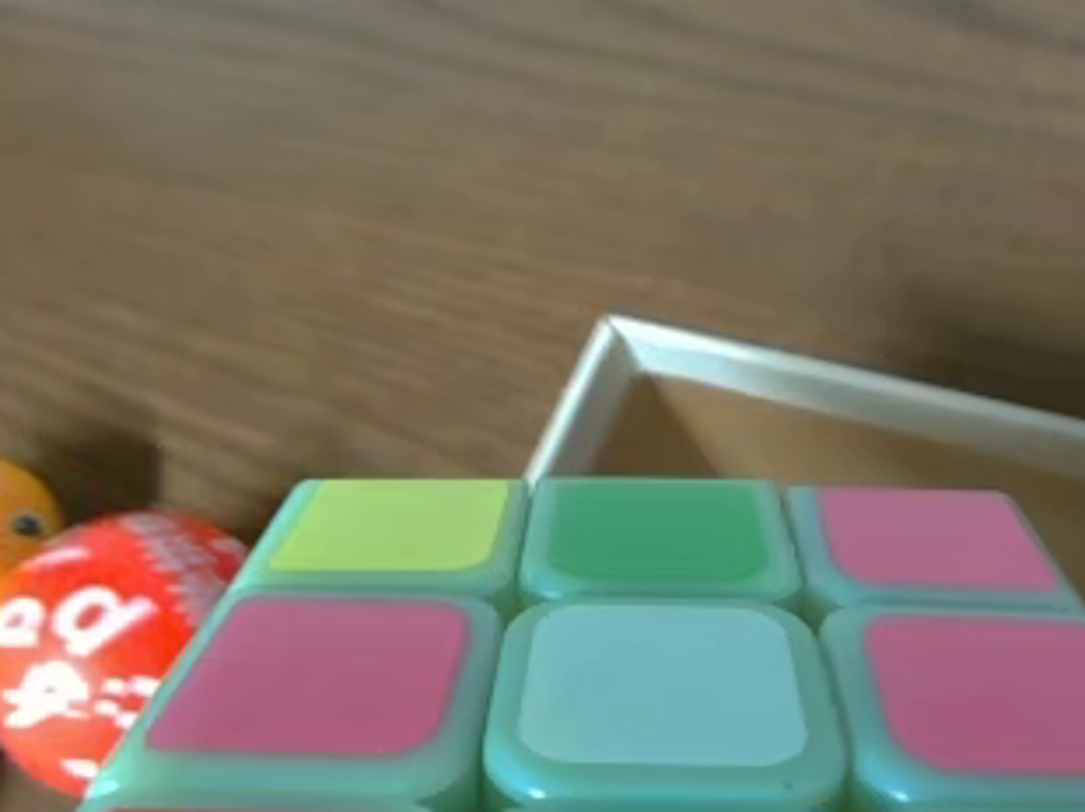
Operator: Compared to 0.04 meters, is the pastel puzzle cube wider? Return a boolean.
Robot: False
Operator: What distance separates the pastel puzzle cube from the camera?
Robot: 0.073 meters
